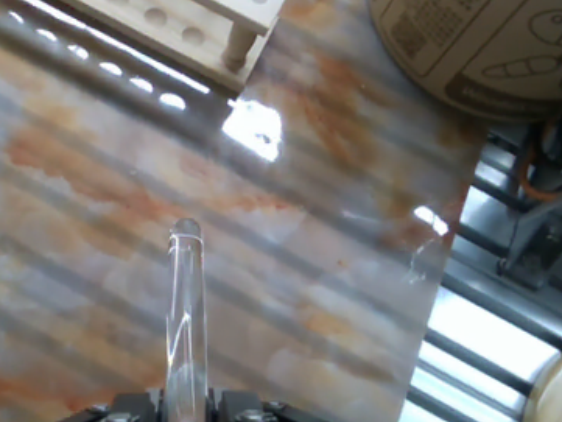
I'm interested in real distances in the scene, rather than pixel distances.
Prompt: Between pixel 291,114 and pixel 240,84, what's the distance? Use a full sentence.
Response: The distance from pixel 291,114 to pixel 240,84 is 4.3cm.

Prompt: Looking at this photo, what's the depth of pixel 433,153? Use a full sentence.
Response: The distance from the camera to pixel 433,153 is 51.7cm.

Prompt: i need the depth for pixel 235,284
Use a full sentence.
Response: Along the camera's viewing axis, pixel 235,284 is 44.3cm out.

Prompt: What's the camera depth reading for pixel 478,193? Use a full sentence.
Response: From where the picture was taken, pixel 478,193 is about 51.7cm away.

